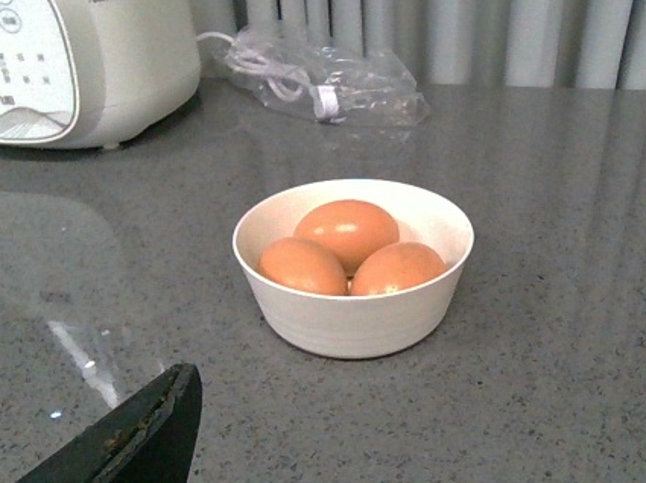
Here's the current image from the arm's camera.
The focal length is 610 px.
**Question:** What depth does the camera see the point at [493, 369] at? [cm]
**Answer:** Roughly 27.9 centimetres

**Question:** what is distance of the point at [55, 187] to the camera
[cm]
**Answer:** Roughly 48.5 centimetres

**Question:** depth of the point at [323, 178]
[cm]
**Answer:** Roughly 48.3 centimetres

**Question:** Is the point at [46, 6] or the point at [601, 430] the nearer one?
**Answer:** The point at [601, 430]

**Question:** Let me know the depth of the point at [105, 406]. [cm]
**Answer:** Roughly 27.7 centimetres

